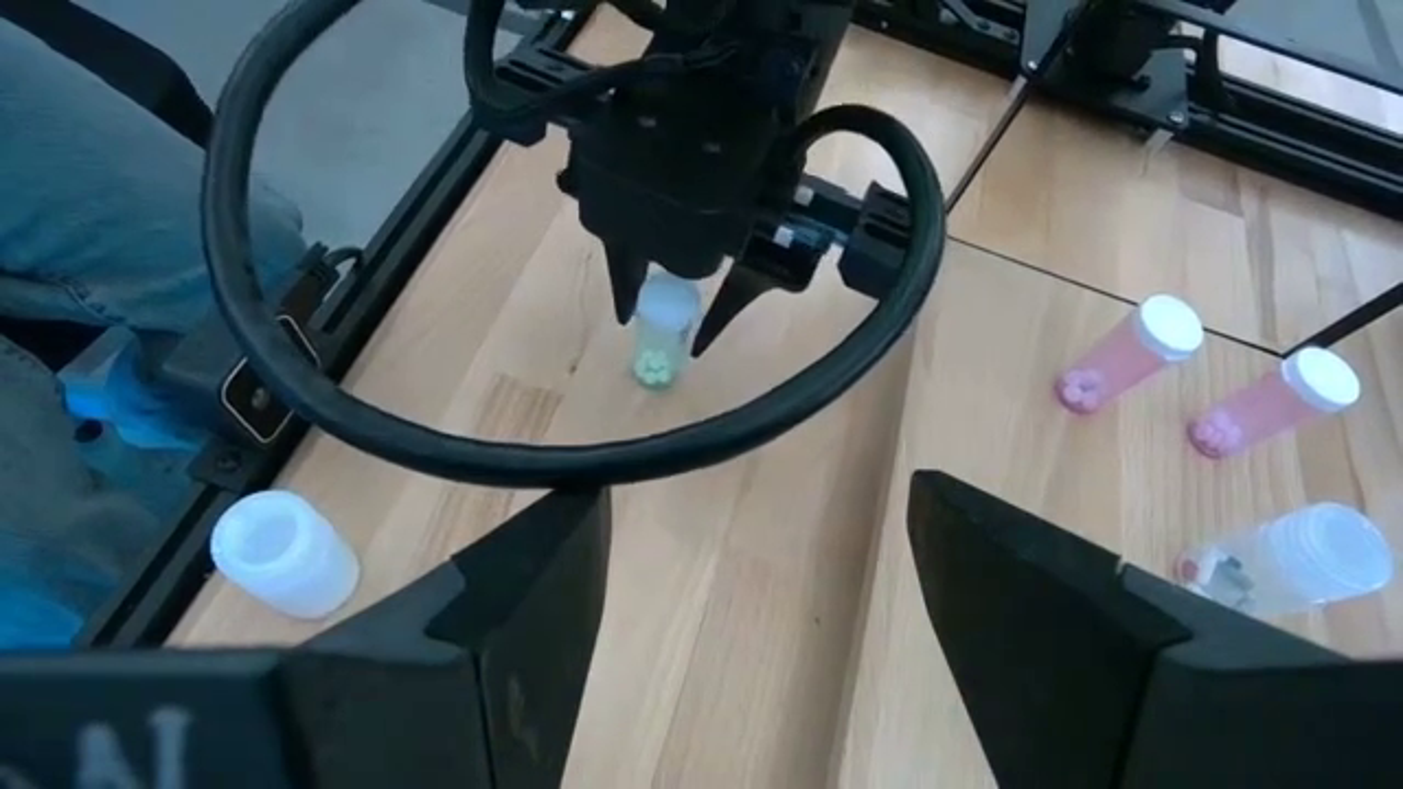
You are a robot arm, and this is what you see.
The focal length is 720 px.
will need to grip the tiny pink bottle at pixel 1151,340, how wide is it
A rough figure will do.
23 millimetres
What's the end-to-end length of the tiny pink bottle at pixel 1151,340? A rough figure will do.
66 millimetres
The tiny pink bottle at pixel 1151,340 — depth? A rough figure will do.
282 millimetres
Range to the white cap at pixel 1318,373? A rough figure will do.
285 millimetres
